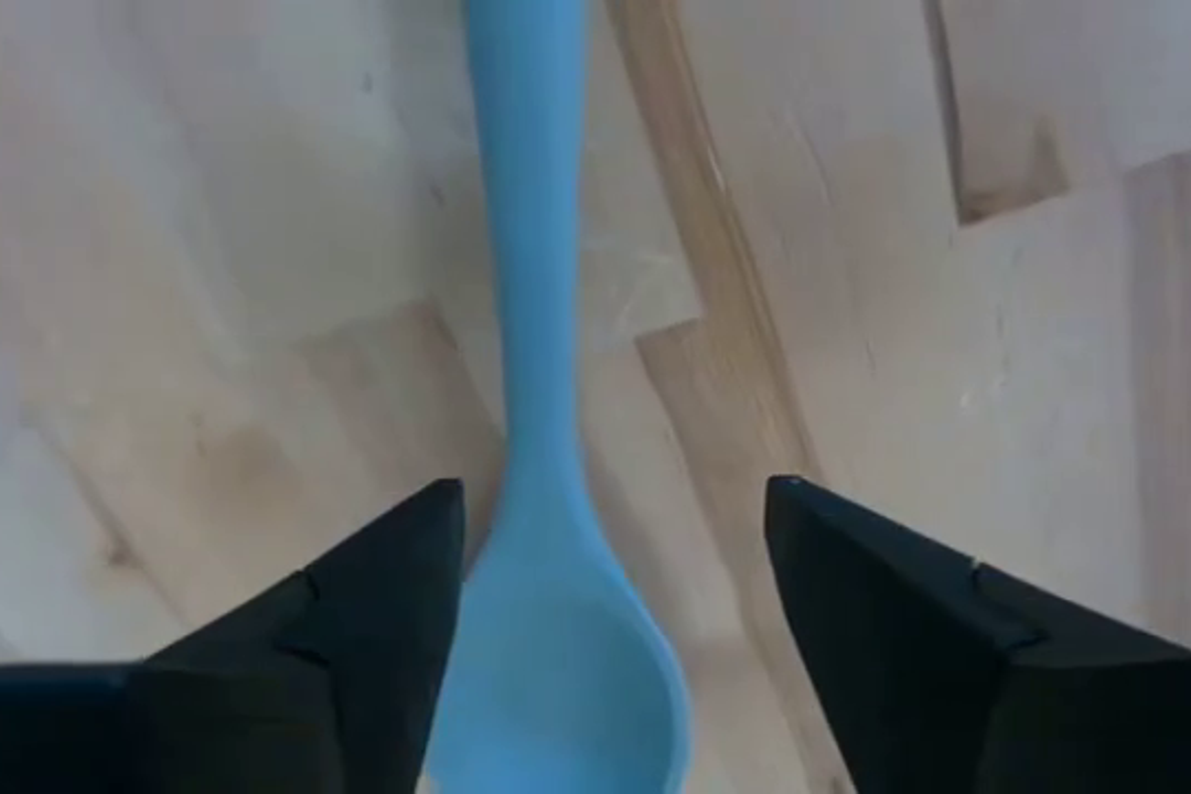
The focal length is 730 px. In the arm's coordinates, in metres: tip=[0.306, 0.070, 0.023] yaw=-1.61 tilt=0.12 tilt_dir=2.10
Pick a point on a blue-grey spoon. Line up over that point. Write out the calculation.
Blue-grey spoon: at (532, 442)
Where the gripper would land: (635, 428)
Error right in the image ≈ -0.019 m
Error up in the image ≈ 0.001 m
Image right, in the arm's axes = (cos(yaw), sin(yaw)) = (cos(-1.61), sin(-1.61)) = (-0.039, -0.999)
Image up, in the arm's axes = (-sin(yaw), cos(yaw)) = (0.999, -0.039)
Move = error right * image right + error up * image up = -0.019 * (-0.039, -0.999) + 0.001 * (0.999, -0.039) = (0.002, 0.019) m
Target = tip + move = (0.306, 0.070) + (0.002, 0.019) = (0.308, 0.089) m
Distance to move = sqrt(0.002^2 + 0.019^2) = 0.019 m
Lined up already (within 0.02 m)? 0.019 < 0.02, so yes
